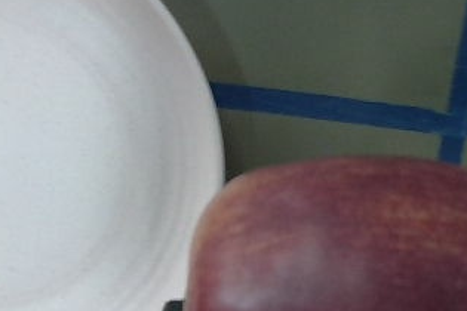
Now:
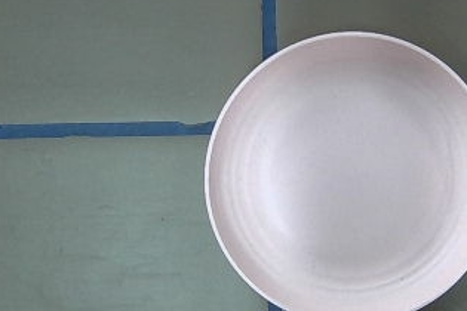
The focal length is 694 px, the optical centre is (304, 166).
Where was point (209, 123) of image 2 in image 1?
out of view
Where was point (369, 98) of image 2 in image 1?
[25, 24]
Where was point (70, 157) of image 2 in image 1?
out of view
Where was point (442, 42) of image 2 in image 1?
out of view
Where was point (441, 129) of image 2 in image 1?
[145, 97]
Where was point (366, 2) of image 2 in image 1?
out of view
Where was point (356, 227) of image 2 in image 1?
out of view
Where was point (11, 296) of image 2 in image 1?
out of view
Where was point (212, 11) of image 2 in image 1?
out of view
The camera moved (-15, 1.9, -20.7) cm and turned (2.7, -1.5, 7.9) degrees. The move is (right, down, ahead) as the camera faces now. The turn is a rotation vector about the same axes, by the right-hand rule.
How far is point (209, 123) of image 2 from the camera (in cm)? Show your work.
Match in image 1: out of view, so can't triangulate
Depth by eye ≈ 48.2 cm
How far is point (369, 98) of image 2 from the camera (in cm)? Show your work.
Match in image 1: (25, 24)
Lens distortion: small
With the camera's turn undone = (25, 24) rotated by (-2.7, 1.5, -7.9) degrees = (33, 97)
Parallax in x = 33 − 369 = -336 px
Pixels from centre = 33 − 304 = -271 px
Depth = (focal length × move right − pixels from centre × move ahead) ÷ parallax = (694 × (-15) − (-271) × (-20.7)) ÷ (-336) = (-10410 − 5609.7) ÷ (-336) = -16019.7 ÷ (-336) = 47.7 cm
